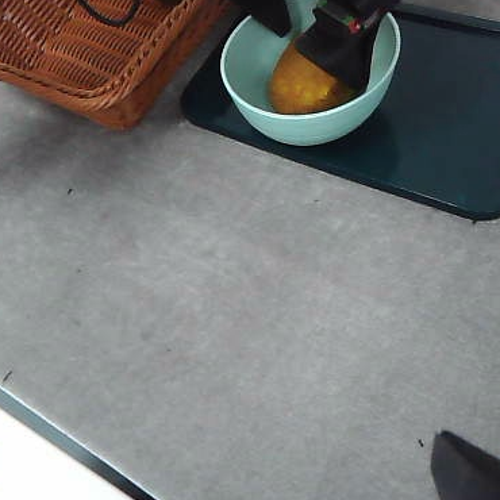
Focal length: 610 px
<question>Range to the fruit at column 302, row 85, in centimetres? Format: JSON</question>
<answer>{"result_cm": 42}</answer>
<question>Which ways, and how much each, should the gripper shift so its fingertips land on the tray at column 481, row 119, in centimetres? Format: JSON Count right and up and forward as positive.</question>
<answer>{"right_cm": 19, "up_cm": 4, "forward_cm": 33}</answer>
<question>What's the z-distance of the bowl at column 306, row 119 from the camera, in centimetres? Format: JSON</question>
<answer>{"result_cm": 39}</answer>
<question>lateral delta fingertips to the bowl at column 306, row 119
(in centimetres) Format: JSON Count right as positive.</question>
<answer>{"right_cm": 6}</answer>
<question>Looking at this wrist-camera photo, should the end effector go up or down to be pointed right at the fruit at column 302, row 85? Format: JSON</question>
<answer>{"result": "up"}</answer>
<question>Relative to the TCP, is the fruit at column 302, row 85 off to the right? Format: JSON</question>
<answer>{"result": true}</answer>
